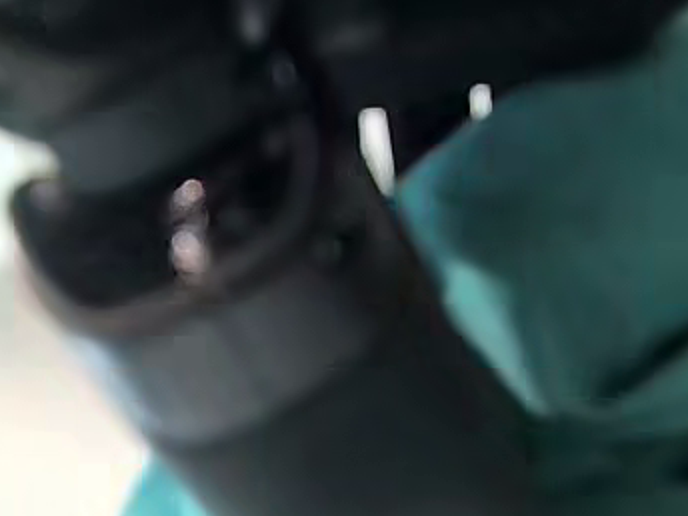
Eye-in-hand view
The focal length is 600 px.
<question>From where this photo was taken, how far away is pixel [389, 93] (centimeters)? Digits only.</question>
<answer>7.1</answer>
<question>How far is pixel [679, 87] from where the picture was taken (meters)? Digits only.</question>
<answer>0.095</answer>
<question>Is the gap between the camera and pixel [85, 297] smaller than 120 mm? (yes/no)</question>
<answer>yes</answer>
